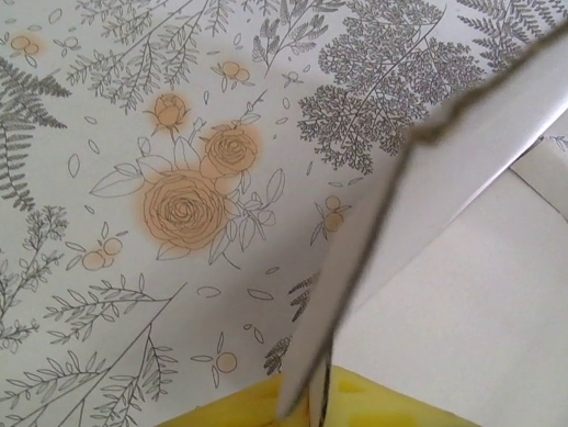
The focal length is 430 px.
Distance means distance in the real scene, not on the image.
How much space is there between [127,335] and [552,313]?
222 millimetres

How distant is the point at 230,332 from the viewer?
0.200 m

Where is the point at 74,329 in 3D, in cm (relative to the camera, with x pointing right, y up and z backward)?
(-9.2, -5.1, -18.9)

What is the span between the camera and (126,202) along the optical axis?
214mm

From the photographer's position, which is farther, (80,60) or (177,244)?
(80,60)

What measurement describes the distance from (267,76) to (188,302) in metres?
0.138

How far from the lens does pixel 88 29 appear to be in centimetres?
24.5

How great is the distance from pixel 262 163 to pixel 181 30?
9.5 cm

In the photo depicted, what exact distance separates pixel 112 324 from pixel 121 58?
0.471ft

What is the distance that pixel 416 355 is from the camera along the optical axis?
210 mm

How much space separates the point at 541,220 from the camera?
9.87 inches

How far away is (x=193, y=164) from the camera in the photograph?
0.227m

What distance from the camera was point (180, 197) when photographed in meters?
0.220

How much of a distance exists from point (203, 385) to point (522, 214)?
0.205 m

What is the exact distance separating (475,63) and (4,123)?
0.933 ft

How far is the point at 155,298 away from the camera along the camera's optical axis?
200 millimetres

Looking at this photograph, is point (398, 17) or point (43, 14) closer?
point (43, 14)

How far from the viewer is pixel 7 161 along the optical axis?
0.211 m

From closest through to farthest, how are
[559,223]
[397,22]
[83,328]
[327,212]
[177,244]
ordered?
1. [83,328]
2. [177,244]
3. [327,212]
4. [559,223]
5. [397,22]

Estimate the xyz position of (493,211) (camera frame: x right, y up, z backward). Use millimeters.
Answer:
(125, 1, -248)

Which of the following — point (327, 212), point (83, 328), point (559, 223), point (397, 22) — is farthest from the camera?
point (397, 22)

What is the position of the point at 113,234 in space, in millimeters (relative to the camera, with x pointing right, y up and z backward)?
(-81, -10, -207)

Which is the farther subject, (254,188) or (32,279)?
(254,188)
